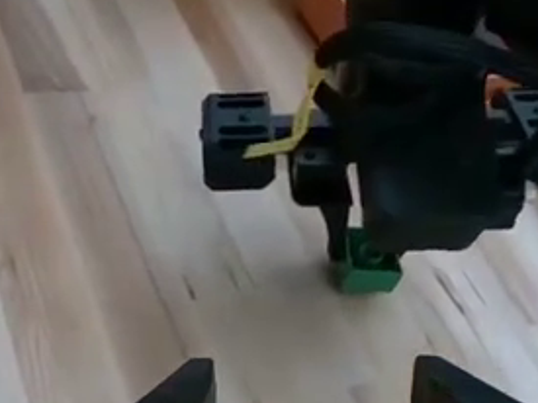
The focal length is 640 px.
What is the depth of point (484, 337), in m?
0.383
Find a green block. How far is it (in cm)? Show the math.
Pixel: (366, 272)
Edge pixels: (345, 258), (398, 281)
Size in the image = √((398 − 345)² + (281 − 258)²) = 58 px
Real size ≈ 3.4 cm
Depth = focal length × real size / size in the image = 640 × 3.4 / 58 = 37.5 cm
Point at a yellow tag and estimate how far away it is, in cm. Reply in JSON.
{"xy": [267, 149], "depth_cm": 28.4}
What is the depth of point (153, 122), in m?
0.403
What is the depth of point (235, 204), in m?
0.384
